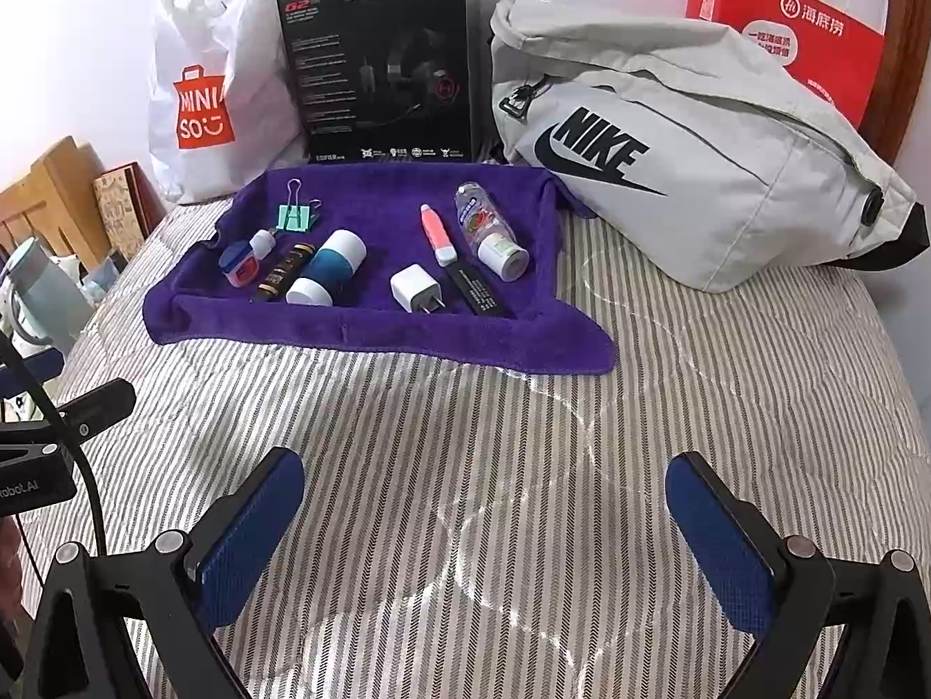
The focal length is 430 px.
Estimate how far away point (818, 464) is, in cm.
22.9
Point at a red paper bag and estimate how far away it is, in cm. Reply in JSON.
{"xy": [786, 32], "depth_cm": 27.2}
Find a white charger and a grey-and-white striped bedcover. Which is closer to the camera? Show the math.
White charger: pixel (417, 292), depth ≈ 30.2 cm
Grey-and-white striped bedcover: pixel (483, 579), depth ≈ 20.4 cm
Depths: 20.4 < 30.2
Closer: grey-and-white striped bedcover
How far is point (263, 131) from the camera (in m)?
0.413
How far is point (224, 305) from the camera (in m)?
0.294
